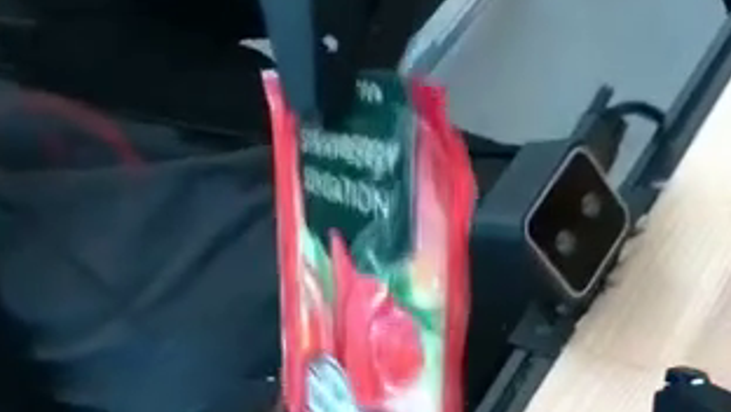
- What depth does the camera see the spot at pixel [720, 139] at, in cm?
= 30.2
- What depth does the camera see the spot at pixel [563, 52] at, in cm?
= 191.8
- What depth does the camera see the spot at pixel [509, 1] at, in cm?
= 229.9
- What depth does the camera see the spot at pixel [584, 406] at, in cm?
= 25.3
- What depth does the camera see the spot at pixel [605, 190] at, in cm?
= 27.8
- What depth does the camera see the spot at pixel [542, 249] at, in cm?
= 26.2
